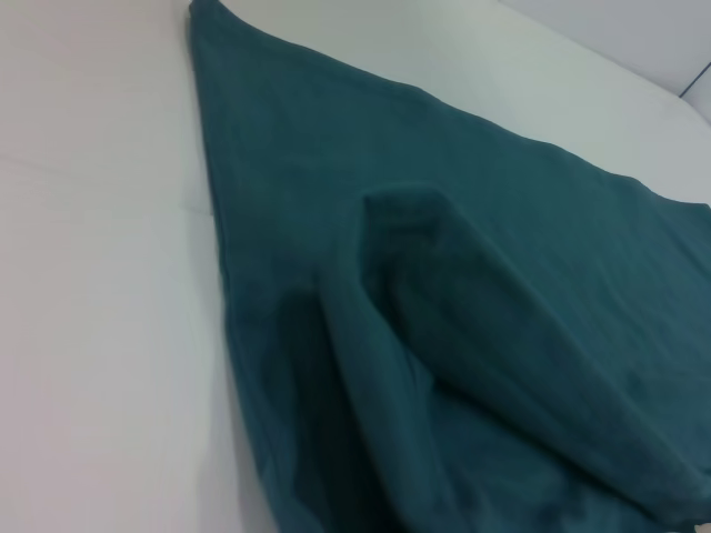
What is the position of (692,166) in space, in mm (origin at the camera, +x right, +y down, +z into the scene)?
(395, -121, 785)

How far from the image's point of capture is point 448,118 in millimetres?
516

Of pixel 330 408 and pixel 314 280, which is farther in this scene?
pixel 314 280

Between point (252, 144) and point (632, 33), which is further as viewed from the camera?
point (632, 33)

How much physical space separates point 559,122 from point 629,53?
0.401 metres

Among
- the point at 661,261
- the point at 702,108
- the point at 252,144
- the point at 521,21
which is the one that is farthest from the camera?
the point at 702,108

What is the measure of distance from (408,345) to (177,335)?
10.7 centimetres

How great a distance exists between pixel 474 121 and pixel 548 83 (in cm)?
22.8

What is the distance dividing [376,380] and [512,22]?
69.0 centimetres

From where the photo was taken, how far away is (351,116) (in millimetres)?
439

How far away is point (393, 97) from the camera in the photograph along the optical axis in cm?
49.1

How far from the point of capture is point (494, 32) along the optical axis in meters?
0.756

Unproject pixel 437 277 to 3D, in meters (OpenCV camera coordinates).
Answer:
(0.039, 0.003, 0.298)

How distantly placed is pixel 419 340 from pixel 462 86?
1.143ft

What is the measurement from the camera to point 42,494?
189 millimetres

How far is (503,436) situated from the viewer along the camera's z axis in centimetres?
29.6

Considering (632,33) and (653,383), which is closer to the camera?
(653,383)

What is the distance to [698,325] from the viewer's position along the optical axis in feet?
1.577

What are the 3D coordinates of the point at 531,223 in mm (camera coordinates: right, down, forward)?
(125, -32, 464)

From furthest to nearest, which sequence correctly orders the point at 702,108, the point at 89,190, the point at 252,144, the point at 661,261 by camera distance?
the point at 702,108 → the point at 661,261 → the point at 252,144 → the point at 89,190

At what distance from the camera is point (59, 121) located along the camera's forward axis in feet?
0.980

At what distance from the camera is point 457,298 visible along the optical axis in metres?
0.294

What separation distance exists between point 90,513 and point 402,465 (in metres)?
0.106
